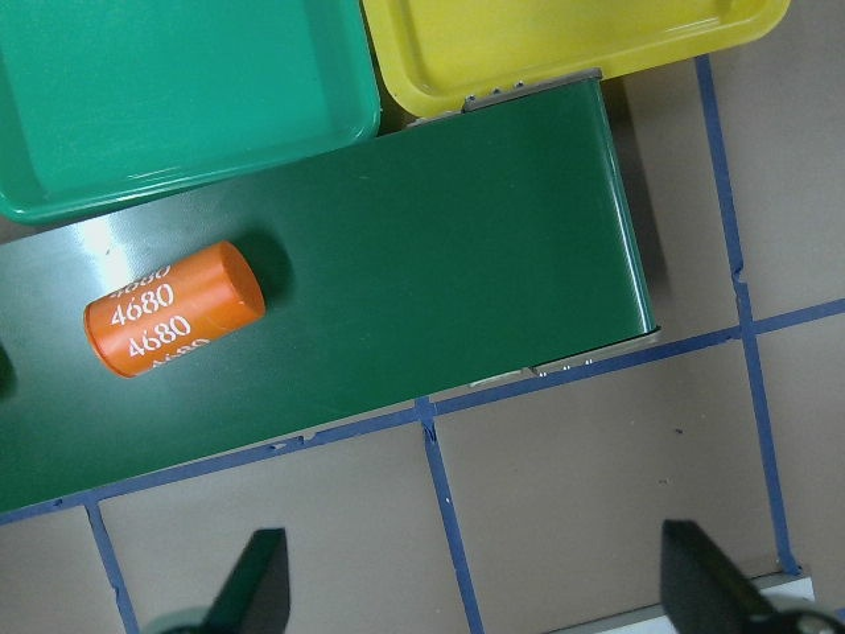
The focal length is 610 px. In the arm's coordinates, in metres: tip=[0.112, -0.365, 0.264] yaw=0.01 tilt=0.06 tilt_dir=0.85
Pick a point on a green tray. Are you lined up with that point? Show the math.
Green tray: at (436, 256)
Going straight down, the gripper lands at: (434, 393)
Error right in the picture: about 0.003 m
Error up in the picture: about 0.079 m
Picture right, in the arm's axes = (cos(yaw), sin(yaw)) = (cos(0.01), sin(0.01)) = (1.000, 0.010)
Picture up, in the arm's axes = (-sin(yaw), cos(yaw)) = (-0.010, 1.000)
Move = error right * picture right + error up * picture up = 0.003 * (1.000, 0.010) + 0.079 * (-0.010, 1.000) = (0.002, 0.079) m
Target = tip + move = (0.112, -0.365) + (0.002, 0.079) = (0.114, -0.286) m
Length of the move = sqrt(0.002^2 + 0.079^2) = 0.079 m
Lined up (within 0.02 m)? 0.079 >= 0.02, so no
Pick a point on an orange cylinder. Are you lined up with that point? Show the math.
Orange cylinder: at (201, 297)
Going straight down, the gripper lands at: (434, 393)
Error right in the picture: about -0.122 m
Error up in the picture: about 0.059 m
Picture right, in the arm's axes = (cos(yaw), sin(yaw)) = (cos(0.01), sin(0.01)) = (1.000, 0.010)
Picture up, in the arm's axes = (-sin(yaw), cos(yaw)) = (-0.010, 1.000)
Move = error right * picture right + error up * picture up = -0.122 * (1.000, 0.010) + 0.059 * (-0.010, 1.000) = (-0.123, 0.058) m
Target = tip + move = (0.112, -0.365) + (-0.123, 0.058) = (-0.011, -0.307) m
Length of the move = sqrt((-0.123)^2 + 0.058^2) = 0.136 m
Lined up (within 0.02 m)? 0.136 >= 0.02, so no
